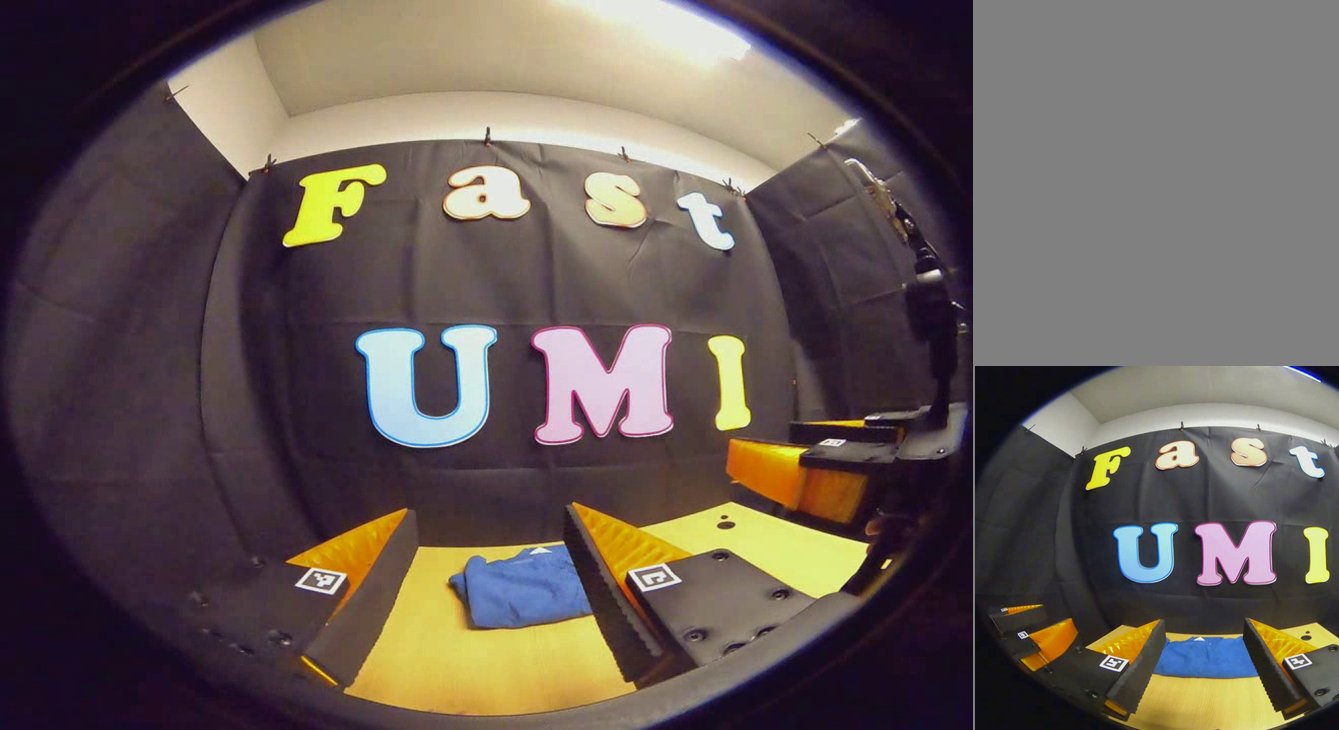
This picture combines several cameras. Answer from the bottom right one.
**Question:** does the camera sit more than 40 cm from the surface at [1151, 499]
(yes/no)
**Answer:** yes

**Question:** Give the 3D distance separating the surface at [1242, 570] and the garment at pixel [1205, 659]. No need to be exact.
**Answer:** Roughly 50 cm.

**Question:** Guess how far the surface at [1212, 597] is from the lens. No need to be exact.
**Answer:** 74 cm from the camera.

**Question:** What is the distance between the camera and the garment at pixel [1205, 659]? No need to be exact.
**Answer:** Depth: 50 cm.

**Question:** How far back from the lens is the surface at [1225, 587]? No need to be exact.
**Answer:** Looks like 72 cm.

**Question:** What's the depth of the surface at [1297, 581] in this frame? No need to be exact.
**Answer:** 56 cm.

